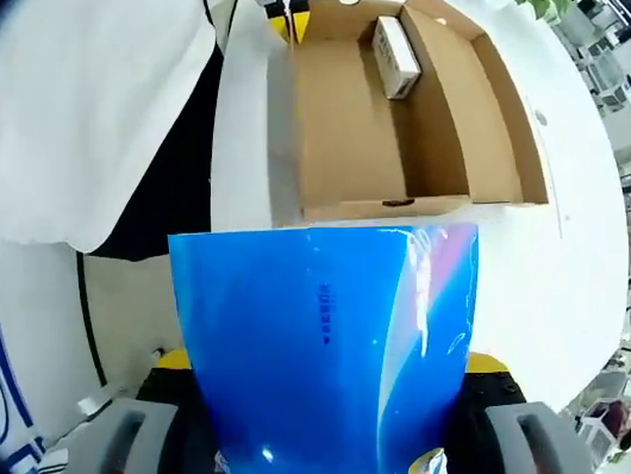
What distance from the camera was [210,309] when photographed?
6.4 centimetres

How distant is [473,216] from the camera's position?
0.285 m

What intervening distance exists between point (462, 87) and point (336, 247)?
0.295 meters

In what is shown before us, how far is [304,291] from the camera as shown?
62 millimetres

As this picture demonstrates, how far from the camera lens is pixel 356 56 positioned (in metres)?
0.297

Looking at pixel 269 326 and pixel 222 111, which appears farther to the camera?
pixel 222 111

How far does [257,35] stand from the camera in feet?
0.986

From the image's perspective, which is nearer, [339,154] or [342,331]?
[342,331]

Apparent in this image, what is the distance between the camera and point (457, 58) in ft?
0.765

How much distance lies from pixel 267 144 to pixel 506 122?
33.3 cm

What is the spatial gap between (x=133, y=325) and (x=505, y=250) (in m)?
1.423

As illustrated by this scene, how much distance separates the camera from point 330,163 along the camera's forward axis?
279mm

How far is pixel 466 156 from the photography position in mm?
196

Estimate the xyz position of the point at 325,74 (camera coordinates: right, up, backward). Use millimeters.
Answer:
(13, 220, -291)

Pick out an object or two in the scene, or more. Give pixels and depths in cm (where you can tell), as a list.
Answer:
- blue soft pack (325, 361): 6.0 cm
- white table (587, 272)
- shoe box (399, 111): 28.9 cm

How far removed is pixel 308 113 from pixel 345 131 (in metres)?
0.051

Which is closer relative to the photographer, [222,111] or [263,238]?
[263,238]

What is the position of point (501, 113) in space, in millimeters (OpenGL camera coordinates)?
(266, 179, -256)
